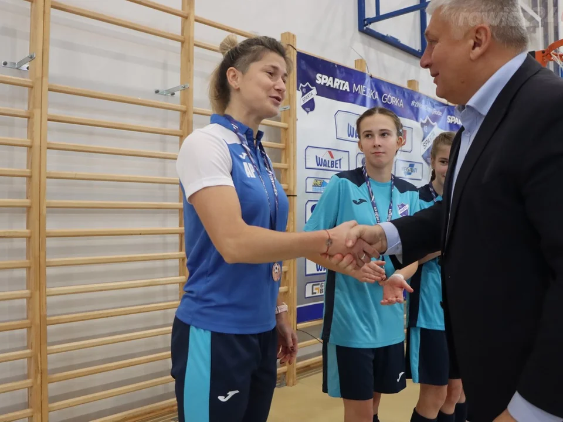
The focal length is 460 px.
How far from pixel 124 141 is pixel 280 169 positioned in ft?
4.18

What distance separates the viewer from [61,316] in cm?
249

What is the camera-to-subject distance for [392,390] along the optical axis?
6.99 ft

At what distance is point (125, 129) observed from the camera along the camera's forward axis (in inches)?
109

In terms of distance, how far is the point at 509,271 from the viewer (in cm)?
98

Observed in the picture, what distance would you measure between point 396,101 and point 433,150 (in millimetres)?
2075

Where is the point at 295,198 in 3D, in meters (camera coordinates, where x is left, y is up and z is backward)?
(-0.11, 0.10, -3.64)

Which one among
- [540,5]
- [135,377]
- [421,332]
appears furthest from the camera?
[540,5]

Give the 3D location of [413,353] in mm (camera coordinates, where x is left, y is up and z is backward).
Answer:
(-696, -752, -2401)

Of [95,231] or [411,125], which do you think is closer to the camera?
[95,231]

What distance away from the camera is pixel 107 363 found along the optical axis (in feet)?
8.94

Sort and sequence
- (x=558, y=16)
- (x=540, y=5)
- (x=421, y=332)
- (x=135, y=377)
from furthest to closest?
(x=558, y=16) > (x=540, y=5) > (x=135, y=377) > (x=421, y=332)

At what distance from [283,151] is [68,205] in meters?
1.72

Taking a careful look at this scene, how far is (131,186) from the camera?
2.93 metres

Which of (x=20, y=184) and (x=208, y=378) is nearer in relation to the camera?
(x=208, y=378)

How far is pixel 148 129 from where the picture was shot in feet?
9.37

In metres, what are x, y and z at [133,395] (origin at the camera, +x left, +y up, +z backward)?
(0.94, -1.17, -2.91)

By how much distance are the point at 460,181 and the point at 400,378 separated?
1.40 metres

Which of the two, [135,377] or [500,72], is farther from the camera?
[135,377]

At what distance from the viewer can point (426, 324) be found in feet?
7.77

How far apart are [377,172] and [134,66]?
1.74 meters

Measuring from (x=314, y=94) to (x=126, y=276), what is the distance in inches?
81.7

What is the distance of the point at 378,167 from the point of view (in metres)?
2.34
